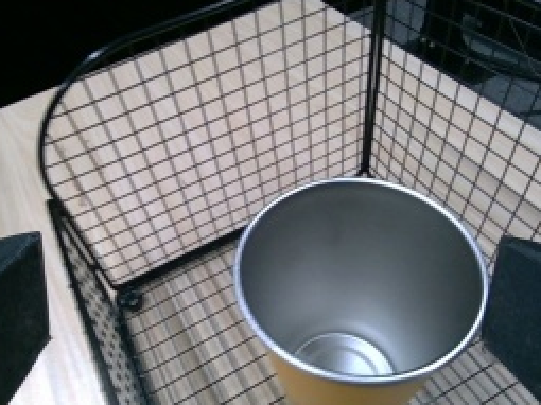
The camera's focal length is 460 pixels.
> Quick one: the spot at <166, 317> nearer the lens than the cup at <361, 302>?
nope
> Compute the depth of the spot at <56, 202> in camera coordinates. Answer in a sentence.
I'd estimate 0.231 m.
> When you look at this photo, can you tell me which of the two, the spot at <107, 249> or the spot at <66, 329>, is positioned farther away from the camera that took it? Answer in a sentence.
The more distant is the spot at <107, 249>.
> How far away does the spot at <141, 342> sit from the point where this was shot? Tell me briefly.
Estimated at 0.276 m.
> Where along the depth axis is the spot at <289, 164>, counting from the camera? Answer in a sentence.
The camera is 0.370 m from the spot at <289, 164>.
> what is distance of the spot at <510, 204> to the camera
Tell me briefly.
Around 0.327 m.
